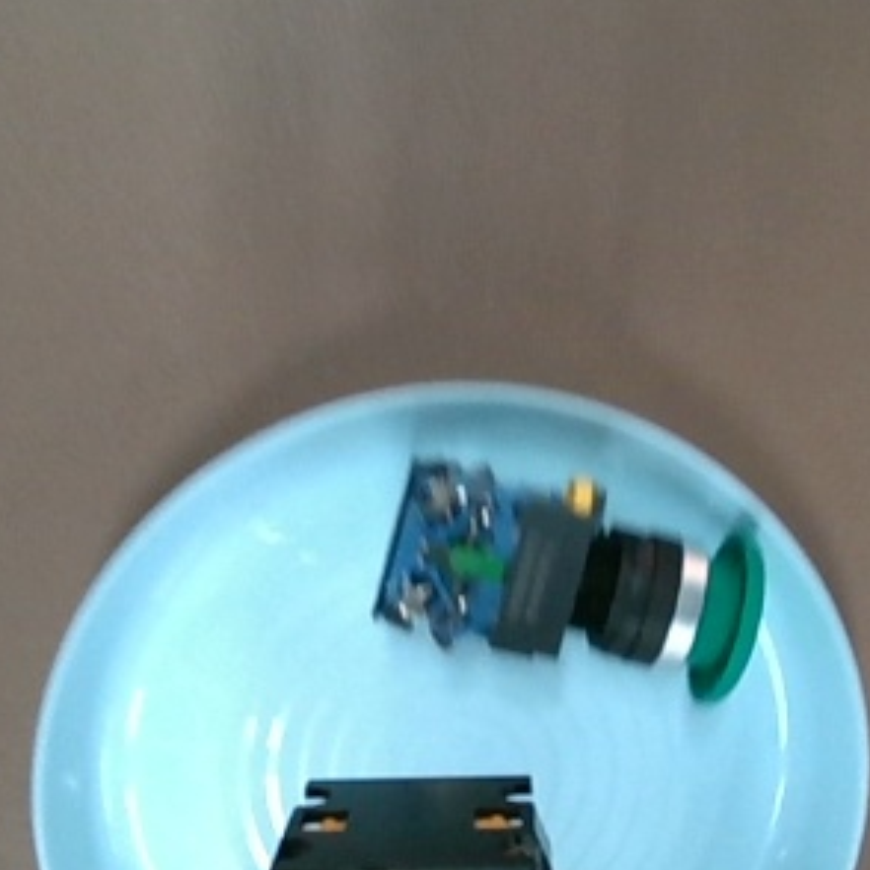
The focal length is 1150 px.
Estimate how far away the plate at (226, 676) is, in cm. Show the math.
Actual size: about 17.6 cm
Edge pixels: (53, 679), (865, 723)
Size in pixels = sqrt((865 - 53)^2 + (723 - 679)^2) = 813 px
Distance from the camera = focal length * actual size / size in pixels = 1150 * 17.6 / 813 = 24.9 cm
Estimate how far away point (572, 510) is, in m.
0.232
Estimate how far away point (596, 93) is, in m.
0.246
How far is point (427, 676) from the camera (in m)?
0.262
